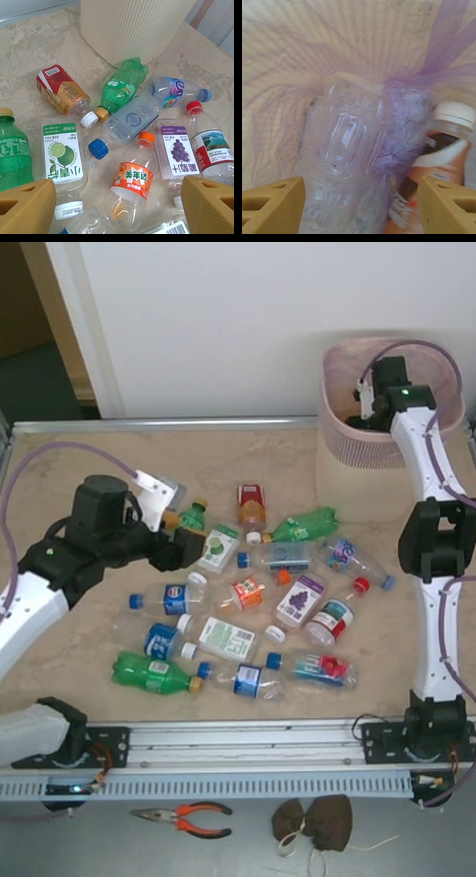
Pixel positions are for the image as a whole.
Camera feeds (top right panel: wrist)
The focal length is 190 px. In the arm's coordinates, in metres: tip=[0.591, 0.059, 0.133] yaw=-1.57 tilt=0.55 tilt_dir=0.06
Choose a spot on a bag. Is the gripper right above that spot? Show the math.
Bag: pixel (269, 73)
Where the gripper would land: (365, 158)
Gap right in the image ~ -0.056 m
Gap up in the image ~ 0.061 m
Image right, in the arm's axes = (cos(yaw), sin(yaw)) = (cos(-1.57), sin(-1.57)) = (0.001, -1.000)
Image up, in the arm's axes = (-sin(yaw), cos(yaw)) = (1.000, 0.001)
Move = gap right * image right + gap up * image up = -0.056 * (0.001, -1.000) + 0.061 * (1.000, 0.001) = (0.061, 0.056) m
New position = tip + move = (0.591, 0.059) + (0.061, 0.056) = (0.652, 0.115) m
Distance to move = sqrt(0.061**2 + 0.056**2) = 0.083 m
Lined up (within 0.02 m)? 0.083 >= 0.02, so no
